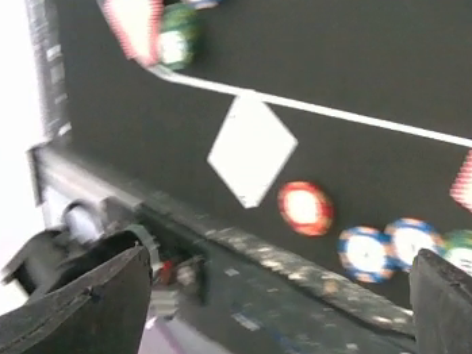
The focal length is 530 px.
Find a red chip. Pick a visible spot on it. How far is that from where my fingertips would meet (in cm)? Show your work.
Where the fingertips would meet: at (277, 261), depth: about 14.9 cm
Red chip: at (304, 206), depth: about 40.8 cm
Ahead = object depth - fingertip depth = 40.8 - 14.9 = 25.9 cm
Right of the fingertips: about 1.8 cm
Down from the fingertips: about -0.8 cm
Distance = sqrt(ahead^2 + right^2 + down^2) = sqrt(25.9^2 + 1.8^2 + (-0.8)^2) = 26.0 cm
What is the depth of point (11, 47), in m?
0.733
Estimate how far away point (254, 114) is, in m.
0.437
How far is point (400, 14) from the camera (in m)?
0.321
